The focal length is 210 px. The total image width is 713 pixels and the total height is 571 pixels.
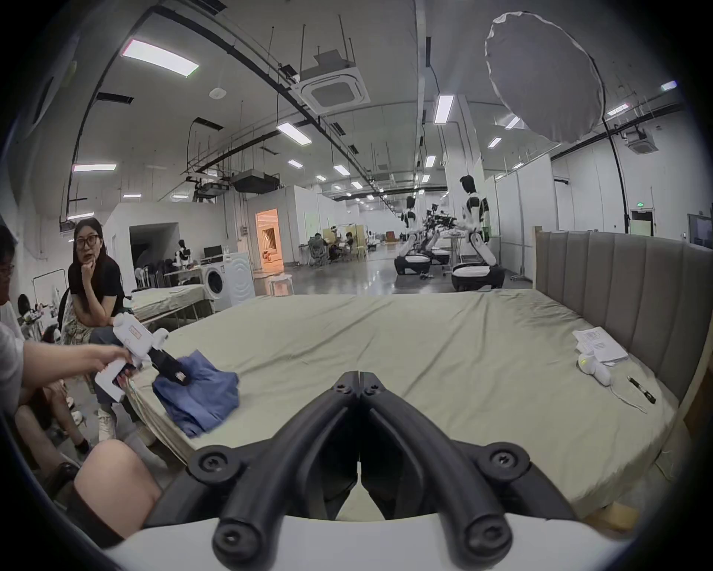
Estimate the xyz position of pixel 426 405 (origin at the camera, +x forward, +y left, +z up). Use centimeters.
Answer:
(37.5, -14.4, -24.6)

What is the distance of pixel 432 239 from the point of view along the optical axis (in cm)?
507.4

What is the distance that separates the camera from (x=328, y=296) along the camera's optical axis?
4.430ft

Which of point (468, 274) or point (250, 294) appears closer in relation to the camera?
point (468, 274)

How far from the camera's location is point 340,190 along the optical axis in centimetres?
847.6

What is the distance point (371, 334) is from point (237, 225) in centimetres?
863.4

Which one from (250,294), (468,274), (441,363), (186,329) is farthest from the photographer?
(250,294)

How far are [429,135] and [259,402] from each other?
27.411 feet

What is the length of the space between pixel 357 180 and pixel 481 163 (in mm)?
6257

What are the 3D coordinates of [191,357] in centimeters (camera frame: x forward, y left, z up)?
(39.9, 40.9, -17.7)

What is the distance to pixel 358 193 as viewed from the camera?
841.9 cm

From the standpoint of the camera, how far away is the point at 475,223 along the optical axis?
2.280 metres

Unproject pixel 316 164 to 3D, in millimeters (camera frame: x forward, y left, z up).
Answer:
(8140, 1711, 5293)

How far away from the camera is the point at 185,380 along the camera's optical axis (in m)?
0.357

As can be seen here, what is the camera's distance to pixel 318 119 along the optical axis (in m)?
3.997

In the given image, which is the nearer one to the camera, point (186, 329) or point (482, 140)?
point (186, 329)

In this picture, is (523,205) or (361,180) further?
(361,180)

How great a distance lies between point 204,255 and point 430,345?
837.3 centimetres

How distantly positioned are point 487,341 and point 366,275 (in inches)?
170.08

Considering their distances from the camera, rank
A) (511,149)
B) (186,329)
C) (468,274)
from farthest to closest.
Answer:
(511,149) → (468,274) → (186,329)

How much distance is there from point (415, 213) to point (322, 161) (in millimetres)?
6237

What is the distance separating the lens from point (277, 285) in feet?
8.219

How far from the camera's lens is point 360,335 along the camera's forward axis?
74.9cm
